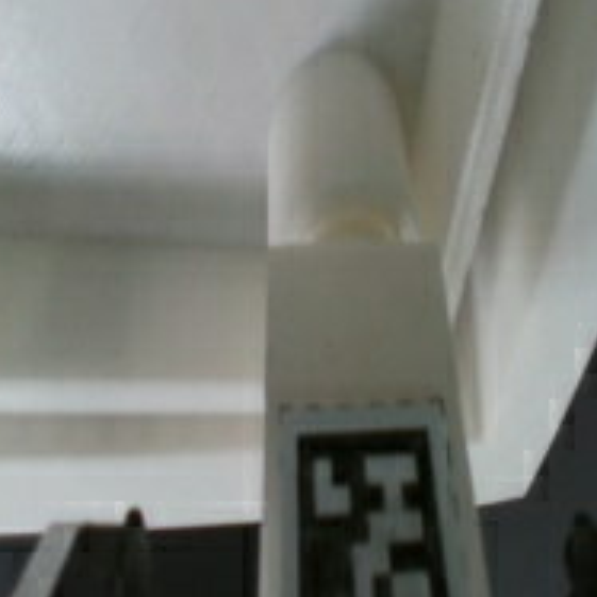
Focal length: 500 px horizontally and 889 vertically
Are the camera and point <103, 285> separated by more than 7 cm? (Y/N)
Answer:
Y
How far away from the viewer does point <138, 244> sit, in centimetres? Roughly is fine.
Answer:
Its depth is about 13 cm.
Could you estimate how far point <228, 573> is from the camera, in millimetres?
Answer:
206 mm from the camera.
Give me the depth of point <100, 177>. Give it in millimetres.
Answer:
Estimated at 124 mm.
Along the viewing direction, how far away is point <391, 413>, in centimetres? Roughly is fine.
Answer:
It's about 8 cm away.
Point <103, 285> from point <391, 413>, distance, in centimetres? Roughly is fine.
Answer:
I get 8 cm.
